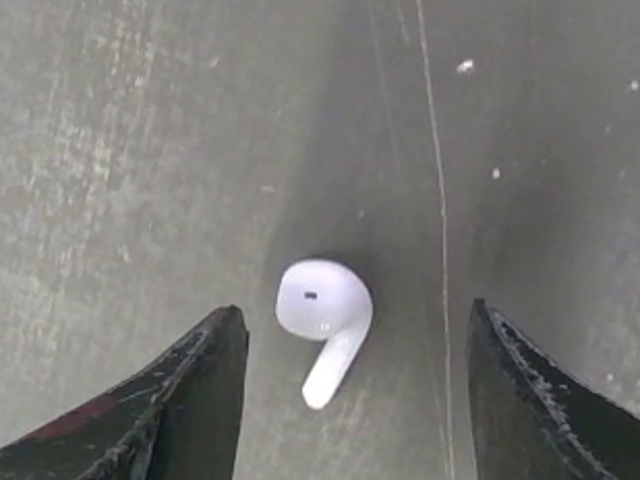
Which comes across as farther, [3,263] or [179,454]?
[3,263]

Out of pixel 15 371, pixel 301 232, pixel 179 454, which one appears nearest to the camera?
pixel 179 454

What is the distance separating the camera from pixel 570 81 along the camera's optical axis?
0.143 meters

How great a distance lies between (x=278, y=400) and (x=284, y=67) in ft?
0.227

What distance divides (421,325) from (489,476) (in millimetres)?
47

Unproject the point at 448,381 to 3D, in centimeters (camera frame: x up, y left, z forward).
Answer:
(-2.9, -2.6, 16.4)

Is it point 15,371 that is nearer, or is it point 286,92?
point 286,92

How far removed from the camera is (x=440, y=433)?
0.547ft

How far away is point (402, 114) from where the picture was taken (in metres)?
0.151

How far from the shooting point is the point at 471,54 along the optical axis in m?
0.145

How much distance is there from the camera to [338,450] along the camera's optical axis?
0.173 metres

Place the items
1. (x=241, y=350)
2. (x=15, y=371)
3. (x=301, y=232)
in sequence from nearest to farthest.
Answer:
(x=241, y=350) → (x=301, y=232) → (x=15, y=371)

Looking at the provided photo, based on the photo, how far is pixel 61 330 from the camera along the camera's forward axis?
181 millimetres

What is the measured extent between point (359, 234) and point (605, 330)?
51 millimetres

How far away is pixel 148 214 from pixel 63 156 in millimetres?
21

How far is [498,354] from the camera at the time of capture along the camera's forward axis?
0.116 m

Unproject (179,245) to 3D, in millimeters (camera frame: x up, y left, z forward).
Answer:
(-1, 29, 169)

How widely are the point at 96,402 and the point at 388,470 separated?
88 millimetres

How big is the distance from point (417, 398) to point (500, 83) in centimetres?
6.5

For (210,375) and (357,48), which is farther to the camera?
(357,48)

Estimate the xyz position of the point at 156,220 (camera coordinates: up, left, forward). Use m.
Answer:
(0.004, 0.033, 0.169)

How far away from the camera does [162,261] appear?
6.73 inches

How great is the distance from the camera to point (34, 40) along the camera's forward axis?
0.164 meters
